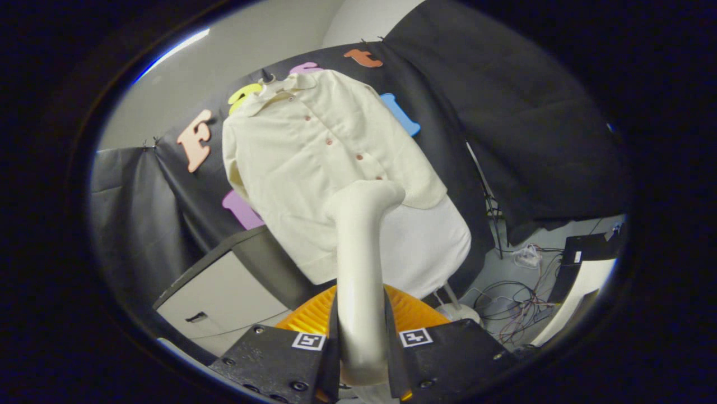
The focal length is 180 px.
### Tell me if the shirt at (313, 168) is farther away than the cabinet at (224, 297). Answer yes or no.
yes

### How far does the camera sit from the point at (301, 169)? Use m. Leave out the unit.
0.377

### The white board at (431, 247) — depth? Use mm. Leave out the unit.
393

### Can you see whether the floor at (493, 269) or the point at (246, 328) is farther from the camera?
floor at (493, 269)

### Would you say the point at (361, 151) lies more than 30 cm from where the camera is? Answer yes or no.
yes

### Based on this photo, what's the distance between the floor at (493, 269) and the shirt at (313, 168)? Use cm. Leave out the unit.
134.7

